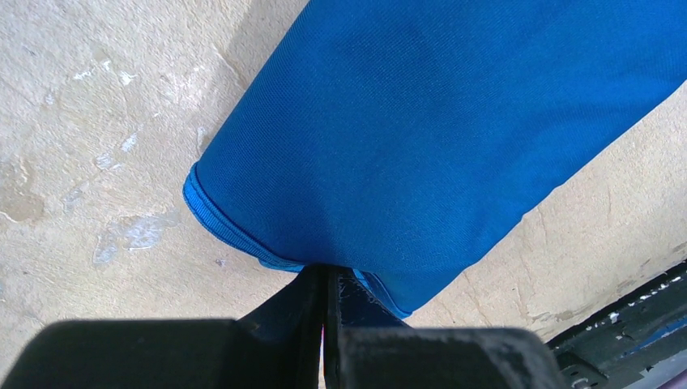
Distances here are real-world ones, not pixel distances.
A straight line from point column 409, row 156 to point column 578, row 146 would be 5.9 centimetres long.
From the lens, point column 603, row 23 is about 8.8 centimetres away.
Of point column 671, row 190 and point column 129, row 289, the lower depth value goes to point column 129, row 289.
Measured from the camera, point column 578, row 146 is 11.3 centimetres away.
Looking through the camera, point column 138, row 142 is about 10.9 centimetres away.
The vector from point column 138, row 142 to point column 671, row 190 has a length of 23.3 centimetres.
The image puts point column 225, row 232 at a depth of 10.1 centimetres.
